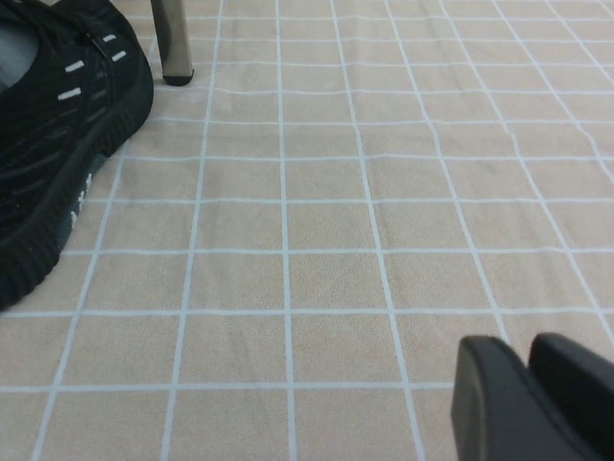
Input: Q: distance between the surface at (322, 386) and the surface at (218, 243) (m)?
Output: About 0.099 m
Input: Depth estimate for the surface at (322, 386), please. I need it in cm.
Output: About 25.2 cm
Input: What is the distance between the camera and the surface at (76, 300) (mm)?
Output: About 278 mm
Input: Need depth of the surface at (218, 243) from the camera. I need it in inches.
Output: About 12.3 in
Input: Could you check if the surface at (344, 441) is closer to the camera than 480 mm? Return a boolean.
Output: True
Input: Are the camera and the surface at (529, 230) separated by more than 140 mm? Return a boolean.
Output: True
